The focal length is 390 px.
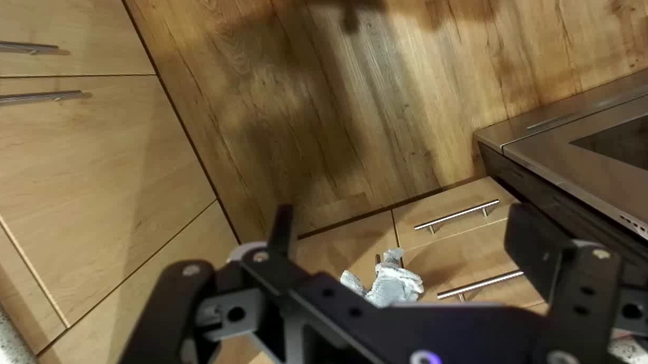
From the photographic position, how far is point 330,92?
118.9cm

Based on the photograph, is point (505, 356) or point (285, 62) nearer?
point (505, 356)

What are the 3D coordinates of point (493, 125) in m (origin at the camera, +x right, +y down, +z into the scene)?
(0.490, -0.163, 1.117)

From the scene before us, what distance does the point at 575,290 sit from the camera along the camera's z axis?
9.2 centimetres

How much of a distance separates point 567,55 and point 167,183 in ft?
3.788

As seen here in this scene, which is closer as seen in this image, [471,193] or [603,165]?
[603,165]

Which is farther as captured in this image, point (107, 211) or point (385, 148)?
point (385, 148)

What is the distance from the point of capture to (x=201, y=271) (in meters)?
0.107

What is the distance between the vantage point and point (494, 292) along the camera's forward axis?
626mm

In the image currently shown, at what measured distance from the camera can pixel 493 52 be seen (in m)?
1.097

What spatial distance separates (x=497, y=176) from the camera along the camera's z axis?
1.051m

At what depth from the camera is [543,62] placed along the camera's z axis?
1082 mm

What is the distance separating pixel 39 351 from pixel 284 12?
990 mm

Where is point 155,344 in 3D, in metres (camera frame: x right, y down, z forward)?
(-0.035, 0.034, 0.082)

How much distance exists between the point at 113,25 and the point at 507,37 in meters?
1.086

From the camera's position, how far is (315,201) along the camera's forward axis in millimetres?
1287

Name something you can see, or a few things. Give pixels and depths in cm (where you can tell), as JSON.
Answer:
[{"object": "cabinet door handle", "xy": [377, 258]}, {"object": "rag", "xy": [395, 287], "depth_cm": 69.6}]

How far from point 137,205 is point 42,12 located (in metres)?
0.437
